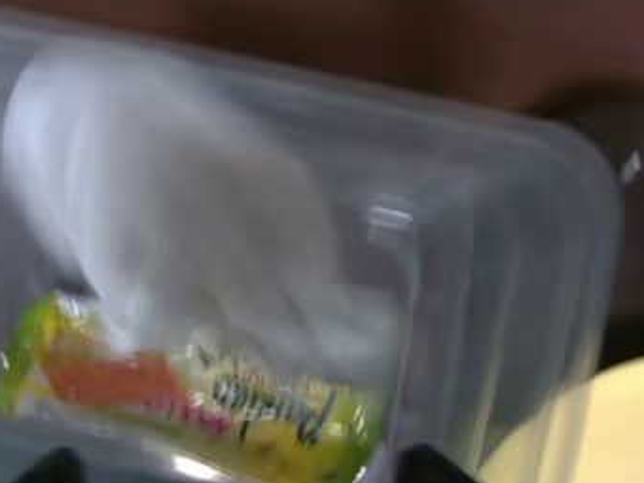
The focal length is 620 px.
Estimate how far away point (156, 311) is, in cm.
22.1
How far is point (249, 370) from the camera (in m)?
0.216
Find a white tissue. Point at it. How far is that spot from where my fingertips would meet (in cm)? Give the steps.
Where the fingertips would meet: at (230, 479), depth ≈ 9.5 cm
White tissue: at (175, 211), depth ≈ 22.6 cm
Ahead = object depth - fingertip depth = 22.6 - 9.5 = 13.1 cm
Right of the fingertips ≈ -2.1 cm
Down from the fingertips ≈ -5.2 cm
Straight-line distance = sqrt(ahead^2 + right^2 + down^2) = sqrt(13.1^2 + (-2.1)^2 + (-5.2)^2) = 14.2 cm
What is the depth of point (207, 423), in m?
0.213
